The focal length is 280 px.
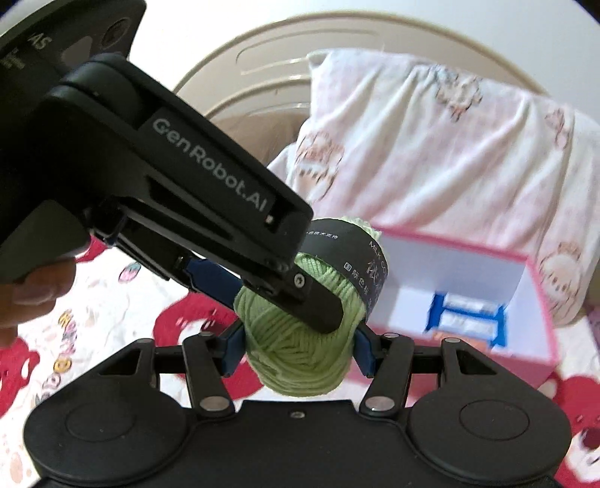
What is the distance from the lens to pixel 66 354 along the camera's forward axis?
1.155ft

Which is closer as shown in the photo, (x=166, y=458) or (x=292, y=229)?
(x=166, y=458)

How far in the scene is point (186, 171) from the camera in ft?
0.191

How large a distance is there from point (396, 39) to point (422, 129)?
0.247m

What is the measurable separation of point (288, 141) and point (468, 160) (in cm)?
35.4

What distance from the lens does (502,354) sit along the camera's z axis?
204 mm

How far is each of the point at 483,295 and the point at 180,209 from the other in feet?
1.535

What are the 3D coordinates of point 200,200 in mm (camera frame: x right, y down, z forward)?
(-22, -16, 61)

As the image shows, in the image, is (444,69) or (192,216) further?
(444,69)

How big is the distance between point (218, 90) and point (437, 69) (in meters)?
0.631

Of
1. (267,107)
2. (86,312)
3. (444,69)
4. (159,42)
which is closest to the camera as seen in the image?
(444,69)

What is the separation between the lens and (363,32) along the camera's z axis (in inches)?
17.30

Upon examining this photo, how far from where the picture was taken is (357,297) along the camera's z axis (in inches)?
5.31

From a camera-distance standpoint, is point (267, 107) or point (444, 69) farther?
point (267, 107)

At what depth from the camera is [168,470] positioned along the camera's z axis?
37 mm

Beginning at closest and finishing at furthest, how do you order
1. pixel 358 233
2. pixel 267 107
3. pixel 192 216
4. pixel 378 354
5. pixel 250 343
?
pixel 192 216 < pixel 378 354 < pixel 250 343 < pixel 358 233 < pixel 267 107

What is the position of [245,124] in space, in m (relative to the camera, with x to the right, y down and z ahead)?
(-0.119, -0.354, 0.626)

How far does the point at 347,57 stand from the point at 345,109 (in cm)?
12.6

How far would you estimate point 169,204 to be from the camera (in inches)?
2.63

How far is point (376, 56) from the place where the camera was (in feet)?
1.302

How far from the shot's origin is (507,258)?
33.6 centimetres

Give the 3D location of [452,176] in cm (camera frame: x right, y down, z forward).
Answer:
(25.4, -14.6, 38.2)

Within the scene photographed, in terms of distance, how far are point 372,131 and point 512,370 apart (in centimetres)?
40.3
